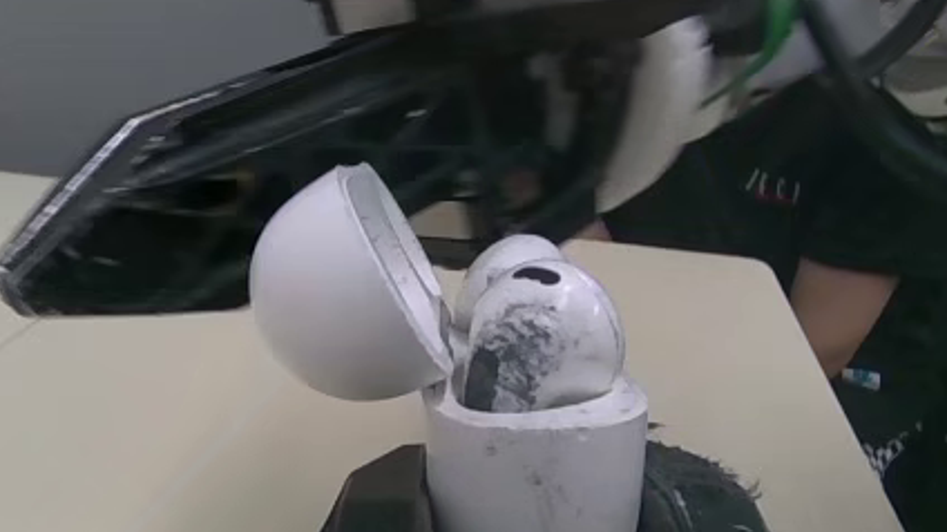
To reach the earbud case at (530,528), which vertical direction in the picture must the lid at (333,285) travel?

down

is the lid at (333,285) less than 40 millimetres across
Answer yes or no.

yes

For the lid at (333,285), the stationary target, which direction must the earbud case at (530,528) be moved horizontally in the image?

left

